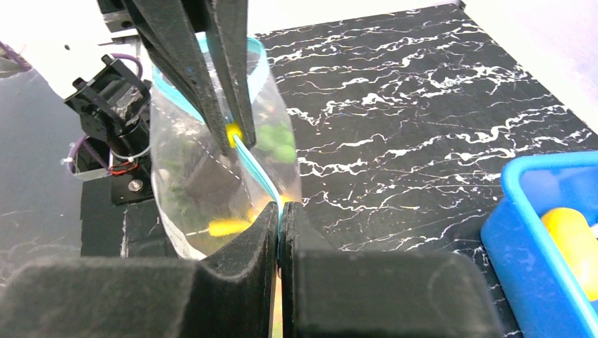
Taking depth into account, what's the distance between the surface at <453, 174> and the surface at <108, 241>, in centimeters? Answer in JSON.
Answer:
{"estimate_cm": 50.5}
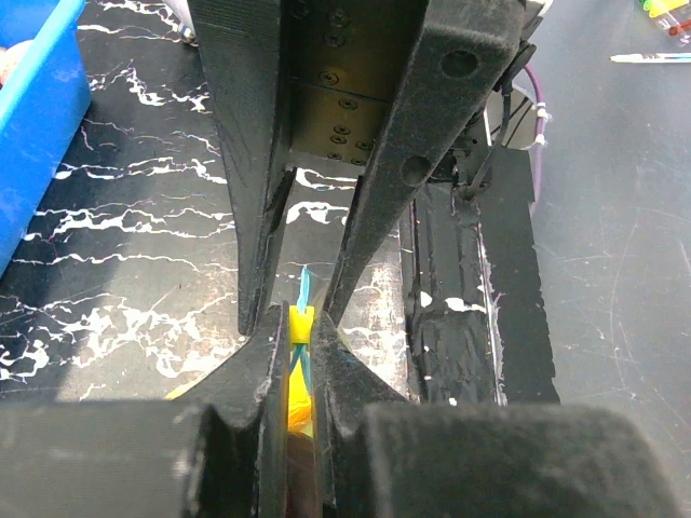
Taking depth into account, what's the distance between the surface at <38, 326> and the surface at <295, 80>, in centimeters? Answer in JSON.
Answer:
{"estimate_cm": 36.5}
